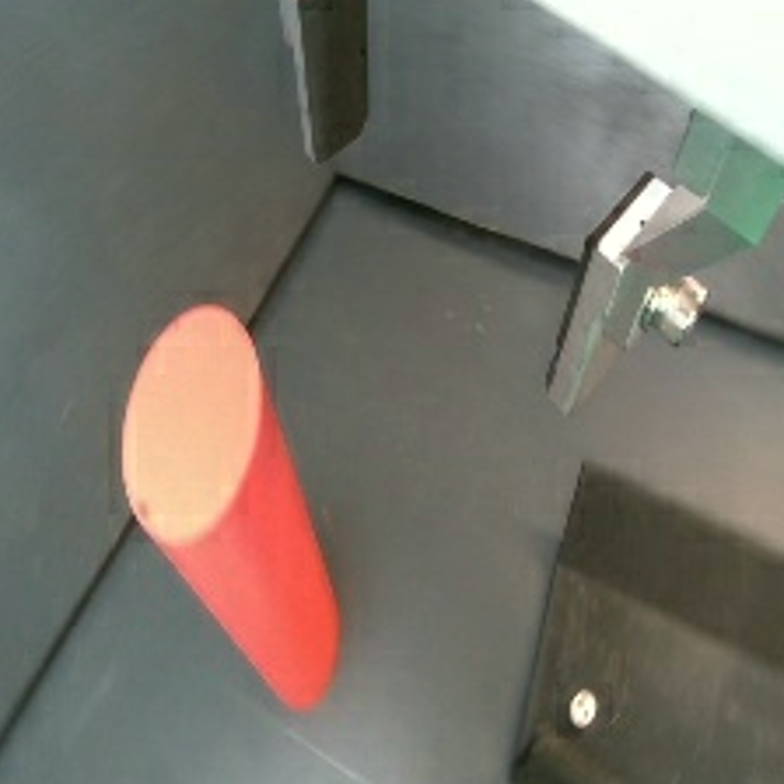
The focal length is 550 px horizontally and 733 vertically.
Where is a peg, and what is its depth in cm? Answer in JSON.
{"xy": [229, 512], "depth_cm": 13.1}
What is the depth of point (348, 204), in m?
0.40
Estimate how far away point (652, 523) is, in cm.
24.9
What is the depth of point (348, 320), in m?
0.35
